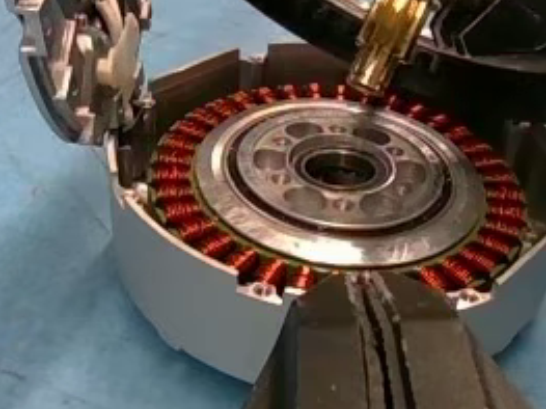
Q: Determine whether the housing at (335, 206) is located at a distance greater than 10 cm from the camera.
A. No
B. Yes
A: B. Yes
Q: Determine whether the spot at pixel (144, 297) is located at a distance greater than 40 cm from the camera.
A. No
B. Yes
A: A. No
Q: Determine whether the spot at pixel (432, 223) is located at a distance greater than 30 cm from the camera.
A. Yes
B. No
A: B. No
